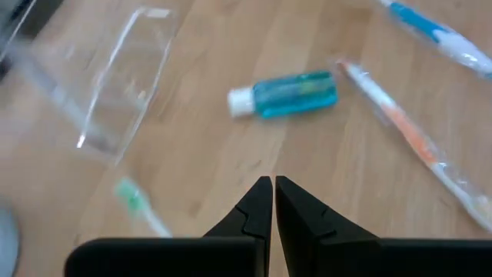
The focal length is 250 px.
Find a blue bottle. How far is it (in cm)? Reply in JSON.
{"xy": [296, 93], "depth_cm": 20.5}
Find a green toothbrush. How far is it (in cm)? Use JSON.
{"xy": [132, 195], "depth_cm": 20.0}
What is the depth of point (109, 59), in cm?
25.5
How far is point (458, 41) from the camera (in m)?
0.224
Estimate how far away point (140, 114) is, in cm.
23.1
